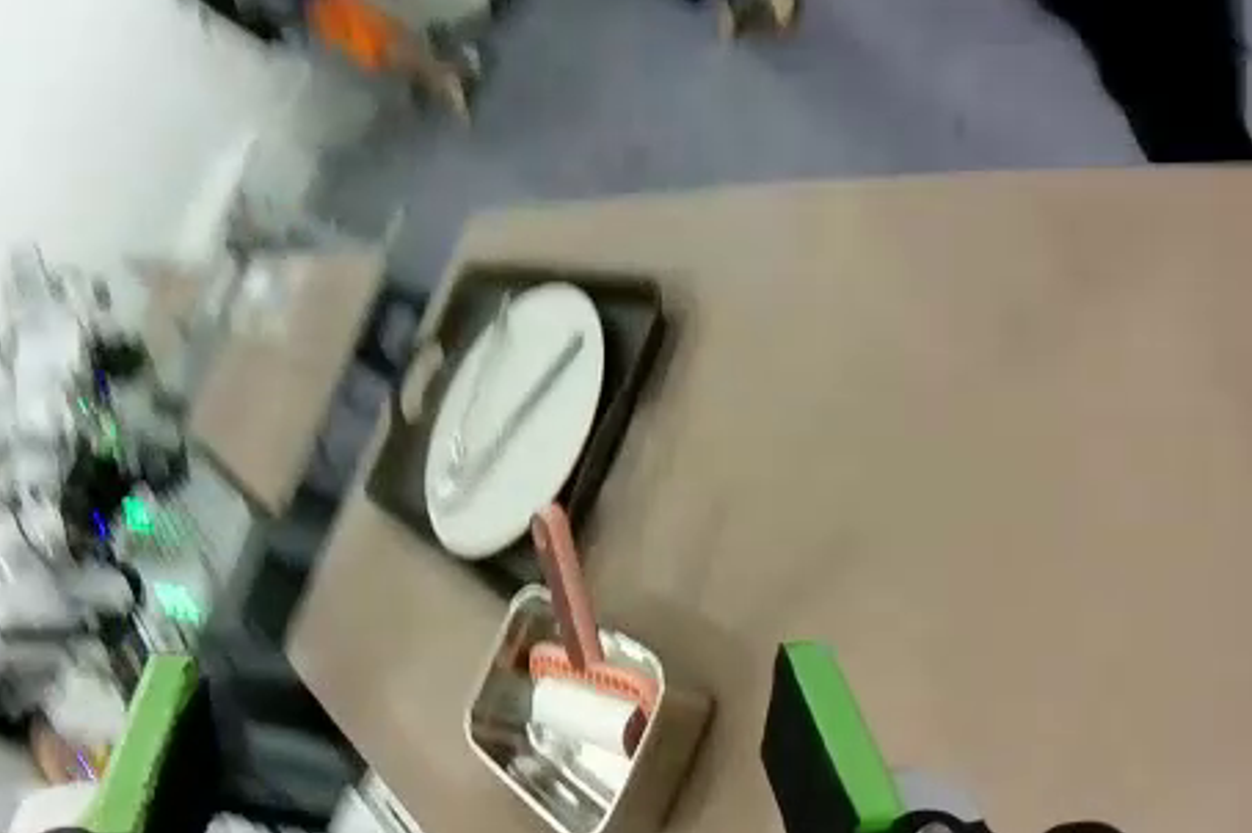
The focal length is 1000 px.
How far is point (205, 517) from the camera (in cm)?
228.3
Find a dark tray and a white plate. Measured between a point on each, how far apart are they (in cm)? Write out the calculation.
Dark tray: at (632, 315), depth ≈ 82.5 cm
White plate: at (486, 517), depth ≈ 85.8 cm
Offset across the image ≈ 21.0 cm
Depth offset = 85.8 - 82.5 = 3.3 cm
Distance = √(offset across the image² + depth offset²) = √(21.0² + 3.3²) = 21.3 cm
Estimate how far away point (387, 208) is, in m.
4.21
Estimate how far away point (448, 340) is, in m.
1.09
